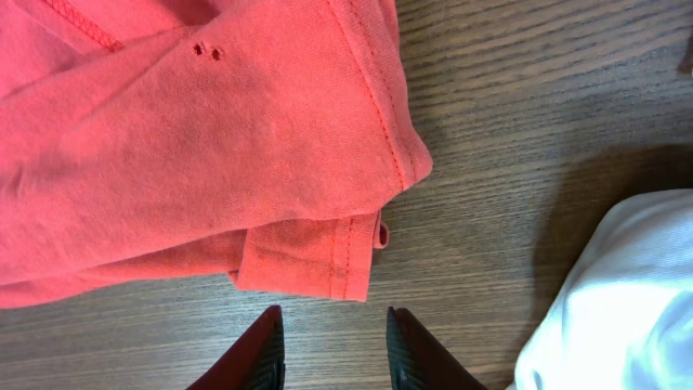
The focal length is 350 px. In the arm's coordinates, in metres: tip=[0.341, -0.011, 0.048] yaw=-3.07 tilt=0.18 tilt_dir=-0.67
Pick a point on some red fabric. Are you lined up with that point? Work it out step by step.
Red fabric: pixel (212, 147)
Going straight down, the gripper lands at: (356, 258)
Error right in the picture ≈ -0.052 m
Error up in the picture ≈ 0.040 m
Picture right, in the arm's axes = (cos(yaw), sin(yaw)) = (cos(-3.07), sin(-3.07)) = (-0.997, -0.072)
Picture up, in the arm's axes = (-sin(yaw), cos(yaw)) = (0.072, -0.997)
Move = error right · picture right + error up · picture up = -0.052 · (-0.997, -0.072) + 0.040 · (0.072, -0.997) = (0.055, -0.036) m
Target = tip + move = (0.341, -0.011) + (0.055, -0.036) = (0.396, -0.047) m
Distance to move = √(0.055² + (-0.036)²) = 0.066 m
Lined up (within 0.02 m)? 0.066 ≥ 0.02, so no
